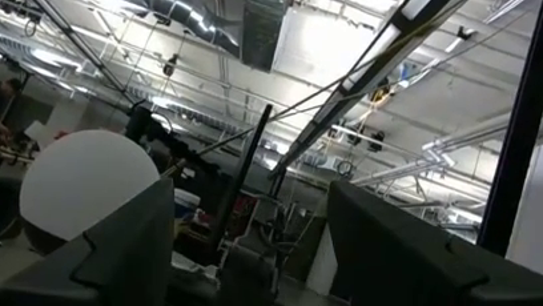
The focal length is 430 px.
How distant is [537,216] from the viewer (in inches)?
151.93

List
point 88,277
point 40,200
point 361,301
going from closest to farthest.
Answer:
point 88,277, point 361,301, point 40,200

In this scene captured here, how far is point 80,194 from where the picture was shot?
1.810 ft

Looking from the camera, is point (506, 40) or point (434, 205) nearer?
point (506, 40)

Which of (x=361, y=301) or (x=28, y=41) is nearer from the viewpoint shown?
(x=361, y=301)

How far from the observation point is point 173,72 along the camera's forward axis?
16.284 feet

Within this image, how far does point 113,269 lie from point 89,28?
211.24 inches

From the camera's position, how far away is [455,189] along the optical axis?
5.050 meters

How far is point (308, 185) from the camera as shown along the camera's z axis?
523.2 centimetres

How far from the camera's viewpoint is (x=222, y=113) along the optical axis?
5.288 meters

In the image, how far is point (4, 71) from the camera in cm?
447.8

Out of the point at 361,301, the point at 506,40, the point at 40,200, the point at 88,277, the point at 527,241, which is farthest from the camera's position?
the point at 527,241

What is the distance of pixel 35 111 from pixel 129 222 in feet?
17.136

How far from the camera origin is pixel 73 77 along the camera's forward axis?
483.0cm

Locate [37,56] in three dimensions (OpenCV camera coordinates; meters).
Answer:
(-2.775, -1.141, 4.740)

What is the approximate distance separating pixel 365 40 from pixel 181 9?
4.843 feet

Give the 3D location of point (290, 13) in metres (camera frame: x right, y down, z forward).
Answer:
(0.146, -1.102, 3.397)

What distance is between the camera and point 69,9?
4.556 metres

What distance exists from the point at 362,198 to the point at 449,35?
11.042ft

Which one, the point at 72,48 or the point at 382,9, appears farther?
the point at 72,48

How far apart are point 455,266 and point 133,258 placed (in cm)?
4.9

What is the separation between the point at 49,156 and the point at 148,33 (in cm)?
449.8

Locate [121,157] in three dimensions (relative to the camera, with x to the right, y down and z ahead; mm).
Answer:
(-214, 7, 594)
